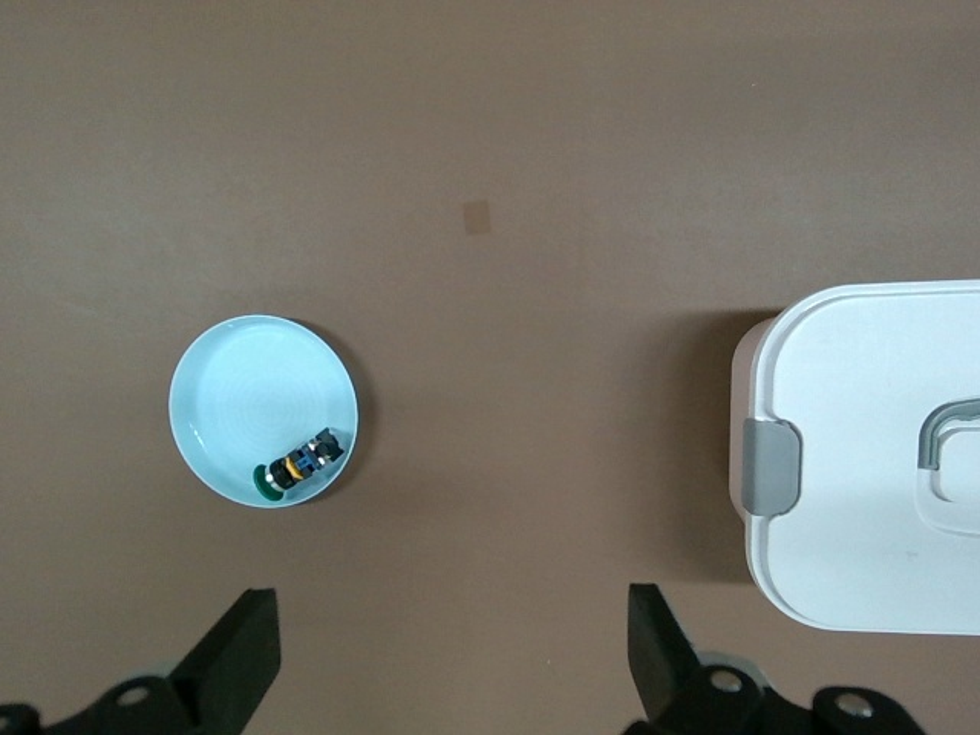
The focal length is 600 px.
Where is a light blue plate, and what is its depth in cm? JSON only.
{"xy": [256, 386], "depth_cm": 57.0}
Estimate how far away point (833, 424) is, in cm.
38.3
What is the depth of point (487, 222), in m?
0.54
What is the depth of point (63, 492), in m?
0.60
